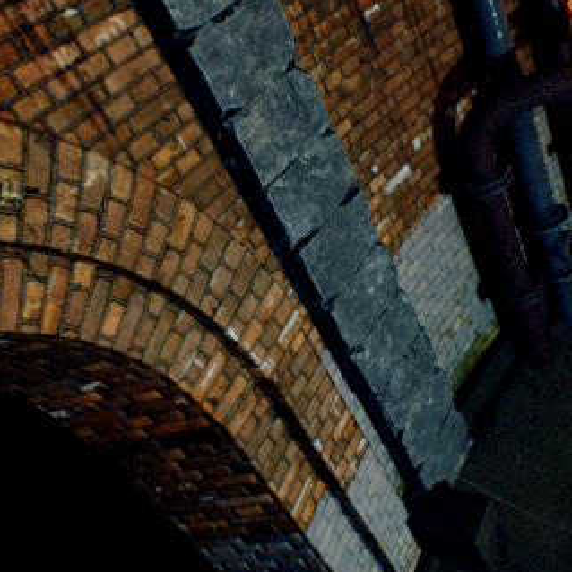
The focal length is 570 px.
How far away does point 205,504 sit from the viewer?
11.1 feet

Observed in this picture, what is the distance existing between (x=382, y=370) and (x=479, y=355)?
1624 mm

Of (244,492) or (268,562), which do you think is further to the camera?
(268,562)

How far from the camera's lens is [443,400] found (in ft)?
13.7

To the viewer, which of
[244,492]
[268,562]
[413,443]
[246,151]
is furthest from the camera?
[413,443]

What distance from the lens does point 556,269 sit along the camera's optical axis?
4785 mm

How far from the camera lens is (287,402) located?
10.00 ft

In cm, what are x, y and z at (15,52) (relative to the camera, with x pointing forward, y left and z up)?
(209, 99, 85)

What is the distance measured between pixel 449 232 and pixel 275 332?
2046 millimetres

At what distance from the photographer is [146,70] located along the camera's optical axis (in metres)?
2.54

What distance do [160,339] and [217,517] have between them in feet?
4.80

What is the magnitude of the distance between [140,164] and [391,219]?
1980 millimetres

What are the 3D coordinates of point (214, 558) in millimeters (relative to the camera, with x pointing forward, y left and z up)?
(3763, 470, -1784)

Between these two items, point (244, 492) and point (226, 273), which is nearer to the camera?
point (226, 273)

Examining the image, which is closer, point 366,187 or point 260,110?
point 260,110

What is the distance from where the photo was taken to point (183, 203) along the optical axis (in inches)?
97.9

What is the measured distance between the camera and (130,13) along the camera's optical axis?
2480mm

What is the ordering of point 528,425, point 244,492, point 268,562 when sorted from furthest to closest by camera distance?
point 528,425 → point 268,562 → point 244,492

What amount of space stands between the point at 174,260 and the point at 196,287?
168 mm

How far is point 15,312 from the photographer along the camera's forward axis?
2024mm

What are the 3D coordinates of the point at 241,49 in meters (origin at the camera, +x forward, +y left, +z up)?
(2.70, 0.21, 1.11)

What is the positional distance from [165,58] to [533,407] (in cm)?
388

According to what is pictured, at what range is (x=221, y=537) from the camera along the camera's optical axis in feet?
11.7
